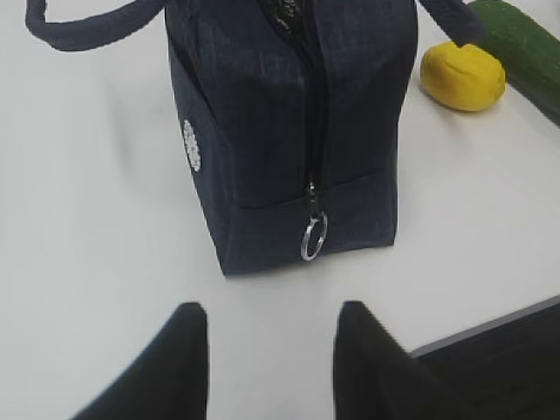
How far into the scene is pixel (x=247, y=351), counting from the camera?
13.2 in
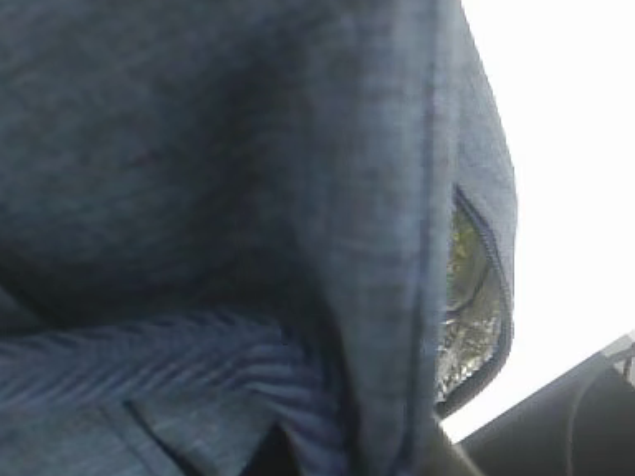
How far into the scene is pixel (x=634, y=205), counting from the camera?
13.7 in
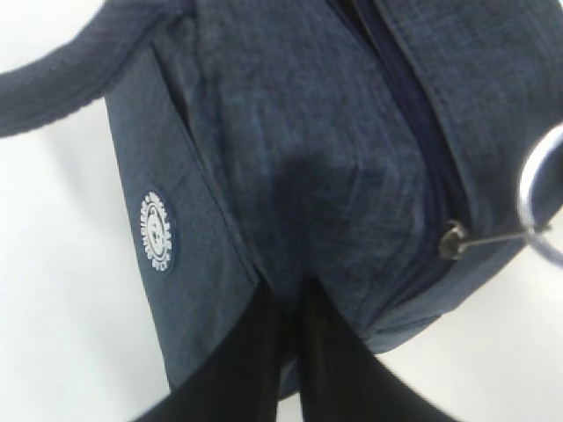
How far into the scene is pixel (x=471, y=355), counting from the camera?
10.3 in
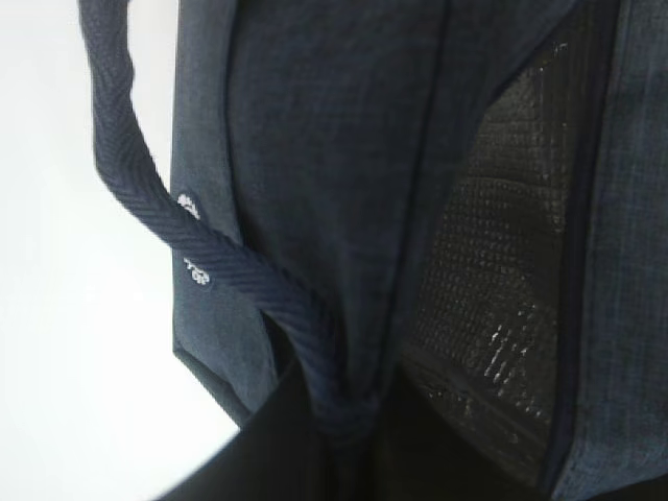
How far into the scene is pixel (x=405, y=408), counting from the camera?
3.3 in
